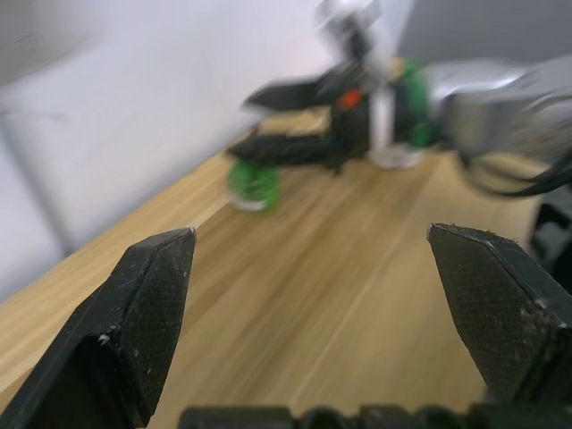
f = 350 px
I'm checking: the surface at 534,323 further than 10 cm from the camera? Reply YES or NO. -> NO.
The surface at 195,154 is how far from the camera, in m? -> About 0.360 m.
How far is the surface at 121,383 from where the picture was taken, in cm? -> About 6.3 cm.
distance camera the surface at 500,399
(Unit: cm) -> About 7.0 cm.
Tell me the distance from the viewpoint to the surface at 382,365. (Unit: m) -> About 0.239 m.
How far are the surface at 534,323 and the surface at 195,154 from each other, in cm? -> About 33.7 cm.
